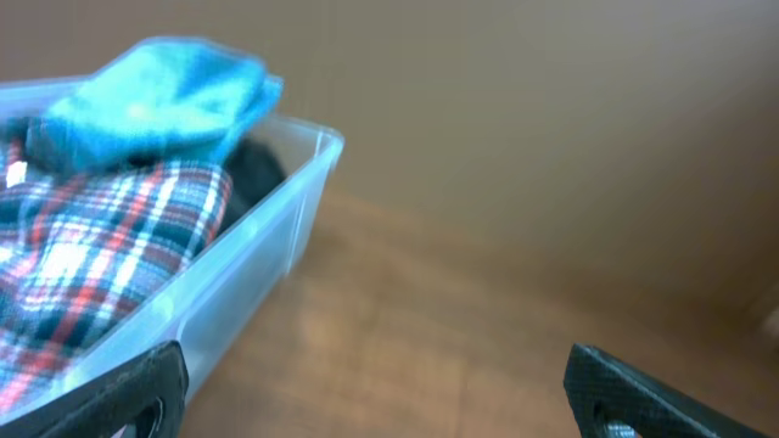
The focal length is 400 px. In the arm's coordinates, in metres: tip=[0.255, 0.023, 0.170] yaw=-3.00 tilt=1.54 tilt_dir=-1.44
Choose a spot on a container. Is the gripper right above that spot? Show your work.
Container: at (223, 274)
Spot straight below the gripper: below the picture
Gap right in the picture ≈ -0.073 m
Gap up in the picture ≈ 0.104 m
Picture right, in the arm's axes = (cos(yaw), sin(yaw)) = (cos(-3.00), sin(-3.00)) = (-0.990, -0.141)
Picture up, in the arm's axes = (-sin(yaw), cos(yaw)) = (0.141, -0.990)
Move = gap right × picture right + gap up × picture up = -0.073 × (-0.990, -0.141) + 0.104 × (0.141, -0.990) = (0.087, -0.093) m
New position = tip + move = (0.255, 0.023) + (0.087, -0.093) = (0.342, -0.070) m
Length of the move = √(0.087² + (-0.093)²) = 0.127 m
Lined up (within 0.02 m)? 0.127 ≥ 0.02, so no
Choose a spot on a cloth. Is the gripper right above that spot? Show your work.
Cloth: at (172, 104)
Spot straight below the gripper: below the picture
Gap right in the picture ≈ -0.205 m
Gap up in the picture ≈ 0.324 m
Picture right, in the arm's axes = (cos(yaw), sin(yaw)) = (cos(-3.00), sin(-3.00)) = (-0.990, -0.141)
Picture up, in the arm's axes = (-sin(yaw), cos(yaw)) = (0.141, -0.990)
Move = gap right × picture right + gap up × picture up = -0.205 × (-0.990, -0.141) + 0.324 × (0.141, -0.990) = (0.249, -0.292) m
New position = tip + move = (0.255, 0.023) + (0.249, -0.292) = (0.504, -0.269) m
Length of the move = √(0.249² + (-0.292)²) = 0.384 m
Lined up (within 0.02 m)? 0.384 ≥ 0.02, so no
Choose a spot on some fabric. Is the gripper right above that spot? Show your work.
Fabric: at (106, 231)
Spot straight below the gripper: below the picture
Gap right in the picture ≈ -0.144 m
Gap up in the picture ≈ 0.123 m
Picture right, in the arm's axes = (cos(yaw), sin(yaw)) = (cos(-3.00), sin(-3.00)) = (-0.990, -0.141)
Picture up, in the arm's axes = (-sin(yaw), cos(yaw)) = (0.141, -0.990)
Move = gap right × picture right + gap up × picture up = -0.144 × (-0.990, -0.141) + 0.123 × (0.141, -0.990) = (0.160, -0.101) m
New position = tip + move = (0.255, 0.023) + (0.160, -0.101) = (0.415, -0.078) m
Length of the move = √(0.160² + (-0.101)²) = 0.189 m
Lined up (within 0.02 m)? 0.189 ≥ 0.02, so no
